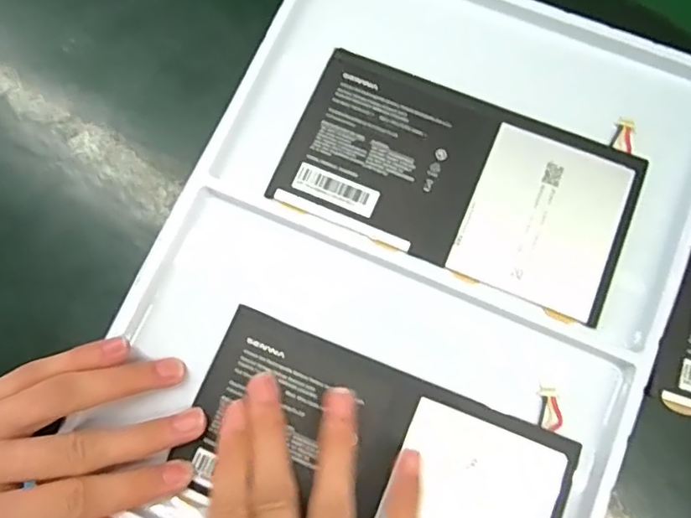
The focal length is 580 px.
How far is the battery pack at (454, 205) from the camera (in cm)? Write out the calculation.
Edges: (300, 117), (623, 245)
True span ≈ 17.6 cm
Span in the image = sqrt((623 - 300)^2 + (245 - 117)^2) = 347 px
Depth = focal length * true span / span in the image = 580 * 17.6 / 347 = 29.4 cm
